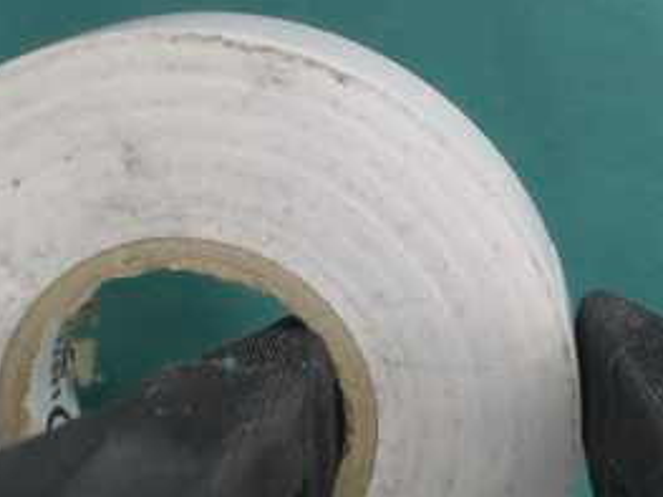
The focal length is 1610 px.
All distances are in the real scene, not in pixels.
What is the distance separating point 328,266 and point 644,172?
0.288ft

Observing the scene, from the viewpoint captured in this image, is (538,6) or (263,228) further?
(538,6)

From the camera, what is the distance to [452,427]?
14.7cm

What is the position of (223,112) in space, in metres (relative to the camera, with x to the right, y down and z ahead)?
(-0.009, -0.012, 0.140)

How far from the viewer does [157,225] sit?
0.468 feet

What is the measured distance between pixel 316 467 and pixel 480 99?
9.2 centimetres

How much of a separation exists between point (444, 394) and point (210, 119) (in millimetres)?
33

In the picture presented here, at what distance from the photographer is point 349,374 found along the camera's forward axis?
0.478 feet

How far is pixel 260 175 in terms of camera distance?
0.14 metres

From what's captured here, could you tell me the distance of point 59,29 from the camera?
0.723 feet

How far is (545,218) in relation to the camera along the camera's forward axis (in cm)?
21.9

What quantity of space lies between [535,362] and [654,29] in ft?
0.28

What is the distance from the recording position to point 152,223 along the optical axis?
14.3 centimetres

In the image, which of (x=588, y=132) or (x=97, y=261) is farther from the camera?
(x=588, y=132)

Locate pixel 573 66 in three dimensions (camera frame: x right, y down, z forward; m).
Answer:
(0.033, -0.025, 0.218)

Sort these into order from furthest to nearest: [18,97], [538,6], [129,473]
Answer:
[538,6], [18,97], [129,473]

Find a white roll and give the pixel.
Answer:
[225,147]

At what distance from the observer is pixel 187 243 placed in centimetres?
14.3
